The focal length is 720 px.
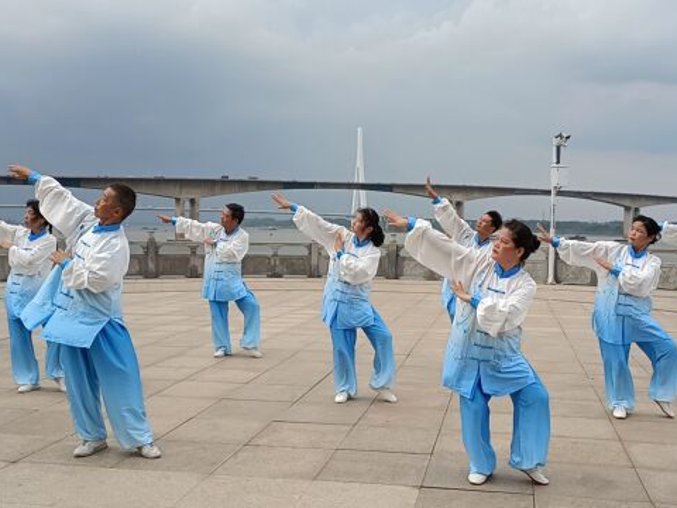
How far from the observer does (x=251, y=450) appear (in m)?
5.45

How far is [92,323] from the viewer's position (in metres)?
5.22

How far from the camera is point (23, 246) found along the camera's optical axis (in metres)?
7.83

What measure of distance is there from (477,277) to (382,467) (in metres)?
1.50

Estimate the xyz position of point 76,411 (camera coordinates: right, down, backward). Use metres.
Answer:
(-1.89, 1.14, -5.32)

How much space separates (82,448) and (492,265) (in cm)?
322

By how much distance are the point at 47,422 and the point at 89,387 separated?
118 centimetres

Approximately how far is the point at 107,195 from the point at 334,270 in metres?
2.56

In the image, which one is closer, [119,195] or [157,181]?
[119,195]

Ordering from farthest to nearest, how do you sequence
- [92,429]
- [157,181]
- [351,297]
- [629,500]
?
[157,181] → [351,297] → [92,429] → [629,500]

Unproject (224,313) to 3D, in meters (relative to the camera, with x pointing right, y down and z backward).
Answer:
(-1.47, 0.78, -9.47)

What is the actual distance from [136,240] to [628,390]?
19502 millimetres

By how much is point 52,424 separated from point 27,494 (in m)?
1.76

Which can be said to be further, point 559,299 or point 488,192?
point 488,192

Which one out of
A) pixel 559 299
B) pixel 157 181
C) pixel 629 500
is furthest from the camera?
pixel 157 181

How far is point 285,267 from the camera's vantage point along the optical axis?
77.3 feet

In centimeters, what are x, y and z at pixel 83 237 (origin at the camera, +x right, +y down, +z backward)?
(-186, -12, -538)

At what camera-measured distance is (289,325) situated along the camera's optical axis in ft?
41.3

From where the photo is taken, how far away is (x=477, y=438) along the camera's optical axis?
15.4ft

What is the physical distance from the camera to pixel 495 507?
4347 millimetres

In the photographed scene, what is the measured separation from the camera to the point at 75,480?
15.8 ft

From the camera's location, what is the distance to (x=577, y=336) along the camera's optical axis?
1139cm

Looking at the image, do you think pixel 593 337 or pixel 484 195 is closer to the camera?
pixel 593 337
